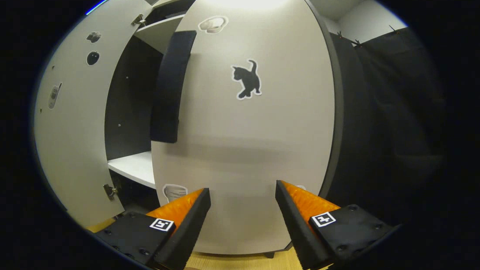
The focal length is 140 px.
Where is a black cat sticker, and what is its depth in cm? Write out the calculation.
Position in the image: (246, 78)
Edges: (236, 81), (259, 77)
Size in pixels = √((259 - 236)² + (81 - 77)²) = 23 px
Real size ≈ 2.7 cm
Depth = focal length · real size / size in pixels = 140 · 2.7 / 23 = 16.4 cm
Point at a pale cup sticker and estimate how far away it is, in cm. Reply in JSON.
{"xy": [175, 192], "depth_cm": 15.9}
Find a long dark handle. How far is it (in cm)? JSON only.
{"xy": [170, 86], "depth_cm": 12.4}
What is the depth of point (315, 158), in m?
0.161
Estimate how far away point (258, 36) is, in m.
0.152
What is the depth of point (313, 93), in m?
0.157
